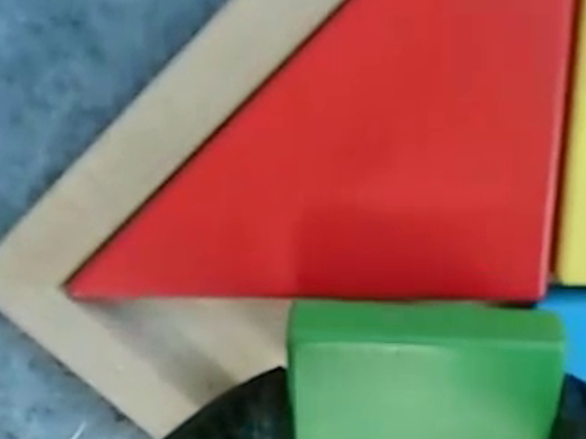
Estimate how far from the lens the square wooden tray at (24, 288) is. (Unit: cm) 11.7 centimeters
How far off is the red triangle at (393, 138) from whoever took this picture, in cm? 10.6 centimeters
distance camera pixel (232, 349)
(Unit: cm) 12.4 centimeters
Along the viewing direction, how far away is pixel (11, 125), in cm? 11.7 centimeters
